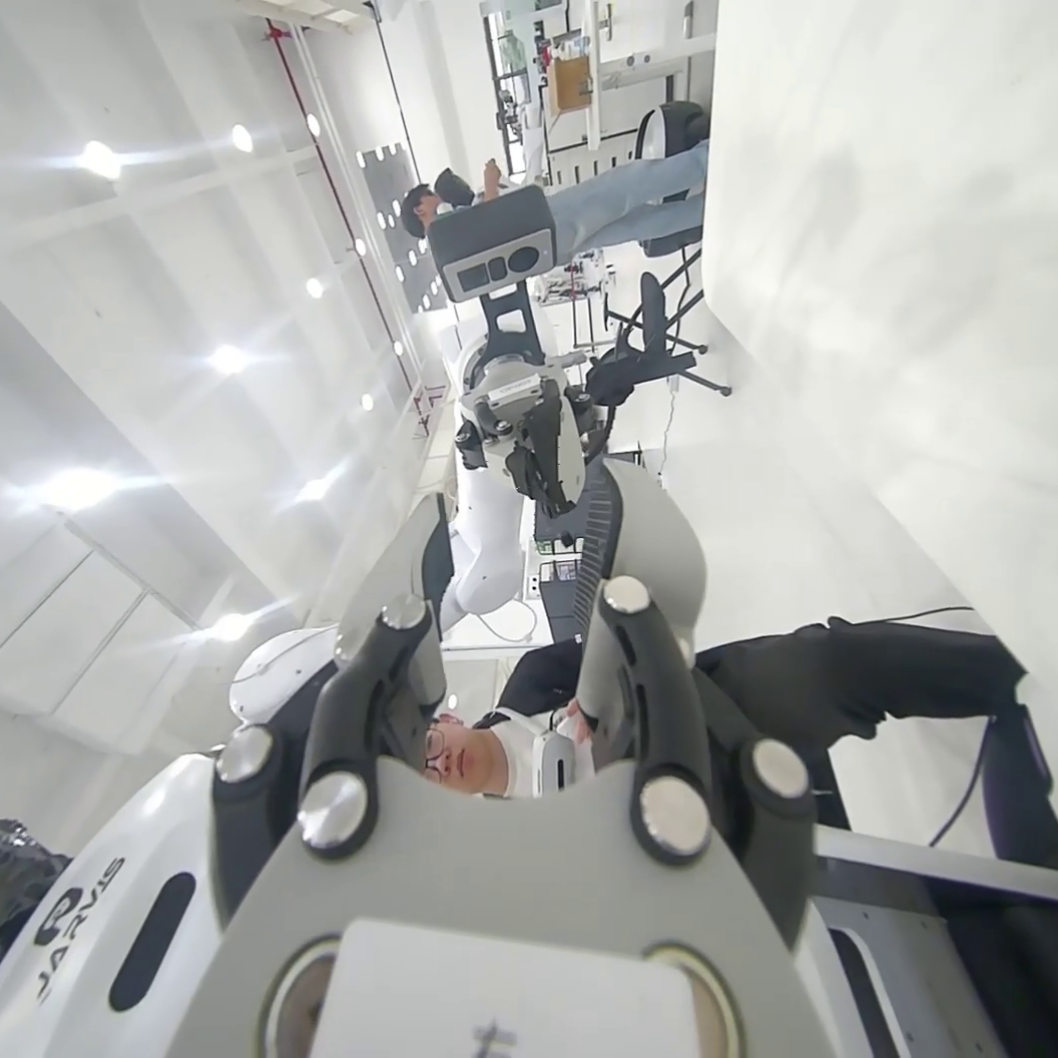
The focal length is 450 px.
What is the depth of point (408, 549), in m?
0.103
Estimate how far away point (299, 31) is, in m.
4.818
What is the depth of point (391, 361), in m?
6.154
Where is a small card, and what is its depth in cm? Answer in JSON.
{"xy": [410, 990], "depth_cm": 4.4}
